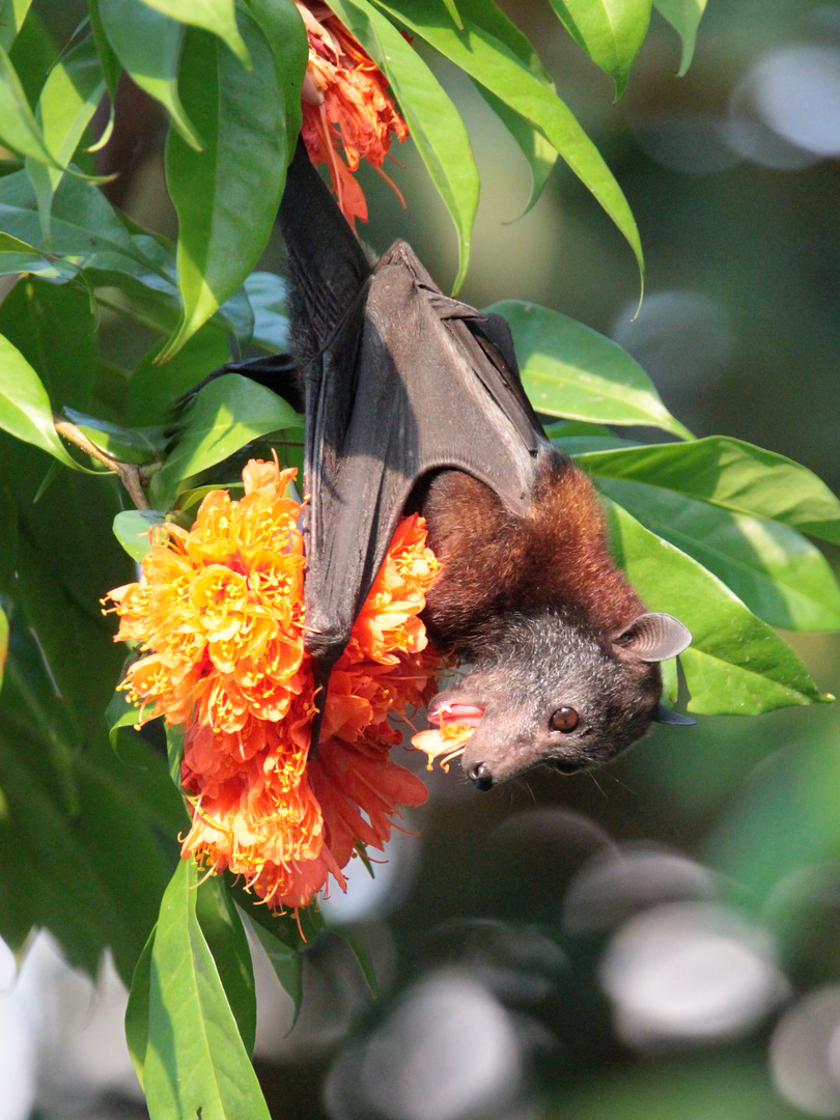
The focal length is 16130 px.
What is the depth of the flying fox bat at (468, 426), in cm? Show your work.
Endpoints: (298, 142), (643, 735)
Real size ≈ 20.3 cm
Apparent size = sqrt((643 - 298)^2 + (735 - 142)^2) = 686 px
Distance from the camera = focal length * real size / apparent size = 16130 * 20.3 / 686 = 477.3 cm
